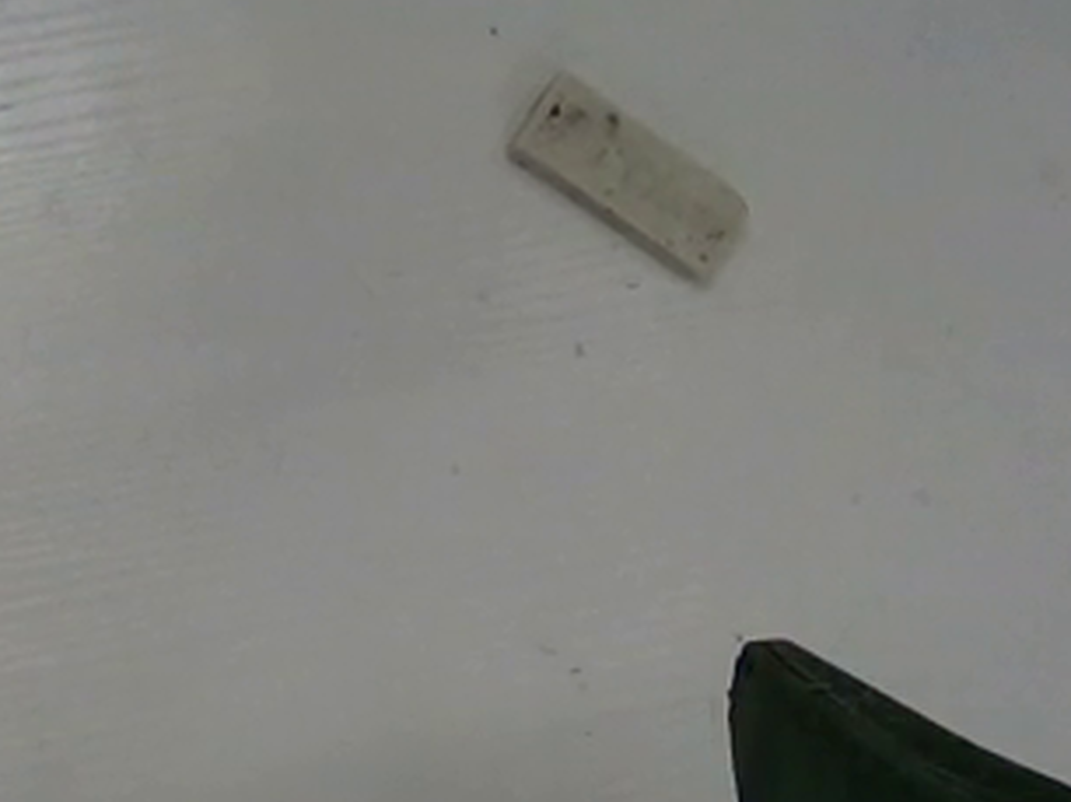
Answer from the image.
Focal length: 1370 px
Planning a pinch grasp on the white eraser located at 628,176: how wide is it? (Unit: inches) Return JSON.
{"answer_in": 0.9}
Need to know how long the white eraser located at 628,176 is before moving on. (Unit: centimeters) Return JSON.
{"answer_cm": 5.5}
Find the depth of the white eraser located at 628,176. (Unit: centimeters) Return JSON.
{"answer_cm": 30.4}
